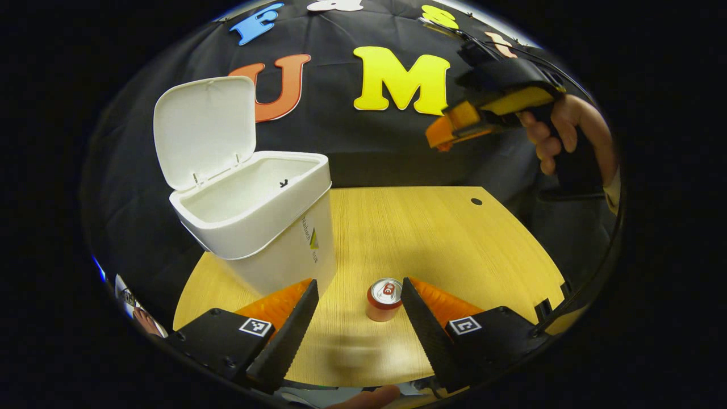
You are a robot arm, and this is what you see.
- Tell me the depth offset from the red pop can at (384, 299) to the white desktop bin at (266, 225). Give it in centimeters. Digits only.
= -6.4
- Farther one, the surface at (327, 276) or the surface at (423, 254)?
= surface at (423, 254)
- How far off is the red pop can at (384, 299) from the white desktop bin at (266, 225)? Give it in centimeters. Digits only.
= 18.6
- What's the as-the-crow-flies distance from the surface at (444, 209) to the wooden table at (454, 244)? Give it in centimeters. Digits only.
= 18.1
